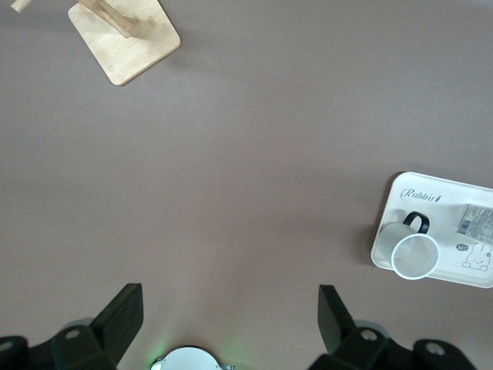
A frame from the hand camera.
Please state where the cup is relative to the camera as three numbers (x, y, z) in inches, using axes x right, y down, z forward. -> (13.9, 5.4, 25.4)
